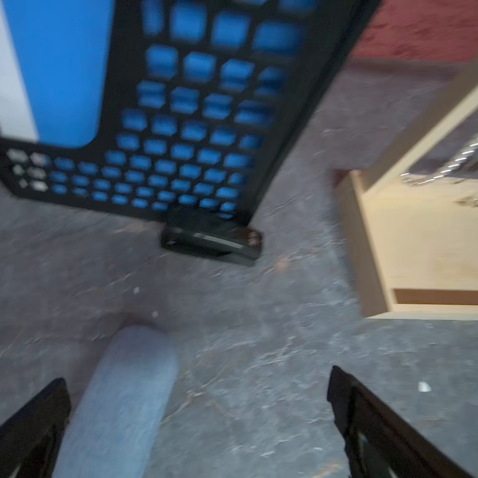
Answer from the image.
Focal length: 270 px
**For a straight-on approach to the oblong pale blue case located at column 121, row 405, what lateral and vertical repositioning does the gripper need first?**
5.9 centimetres to the left, 10.2 centimetres down

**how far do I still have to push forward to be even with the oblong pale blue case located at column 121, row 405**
around 6.1 centimetres

